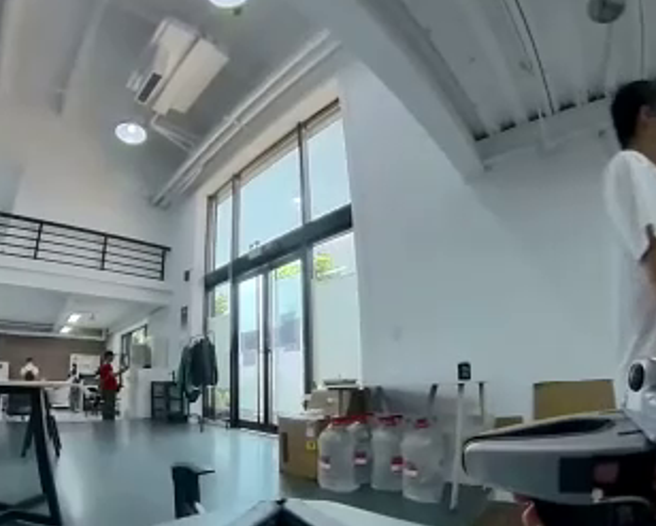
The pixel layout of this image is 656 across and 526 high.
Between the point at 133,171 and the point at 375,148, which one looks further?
the point at 133,171

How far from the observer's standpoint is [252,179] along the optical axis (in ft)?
17.669

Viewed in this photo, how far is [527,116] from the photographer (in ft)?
7.629

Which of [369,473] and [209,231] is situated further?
[209,231]

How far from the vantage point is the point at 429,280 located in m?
2.701

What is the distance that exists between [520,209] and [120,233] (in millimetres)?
6459

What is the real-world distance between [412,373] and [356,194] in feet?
6.070

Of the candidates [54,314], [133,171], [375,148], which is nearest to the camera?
[375,148]

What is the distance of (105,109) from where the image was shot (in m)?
5.136

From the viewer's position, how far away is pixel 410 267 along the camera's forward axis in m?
2.840

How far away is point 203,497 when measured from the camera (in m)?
1.619

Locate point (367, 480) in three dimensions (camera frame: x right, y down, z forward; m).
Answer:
(0.338, 1.546, 2.009)

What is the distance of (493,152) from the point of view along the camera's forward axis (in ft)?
8.248

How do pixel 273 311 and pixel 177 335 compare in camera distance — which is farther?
pixel 177 335

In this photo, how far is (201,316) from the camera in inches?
211.21

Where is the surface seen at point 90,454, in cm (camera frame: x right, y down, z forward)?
(-231.1, 180.7, 224.0)

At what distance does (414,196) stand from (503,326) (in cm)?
135.7

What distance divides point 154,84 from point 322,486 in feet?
16.684

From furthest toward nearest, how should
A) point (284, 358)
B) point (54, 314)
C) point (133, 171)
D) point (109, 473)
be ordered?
point (133, 171), point (54, 314), point (284, 358), point (109, 473)

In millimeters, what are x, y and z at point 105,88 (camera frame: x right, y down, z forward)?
(-3698, -3300, 4740)

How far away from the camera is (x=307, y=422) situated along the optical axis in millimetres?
2222

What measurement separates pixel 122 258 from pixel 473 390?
6212 millimetres

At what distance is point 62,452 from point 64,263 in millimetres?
3735
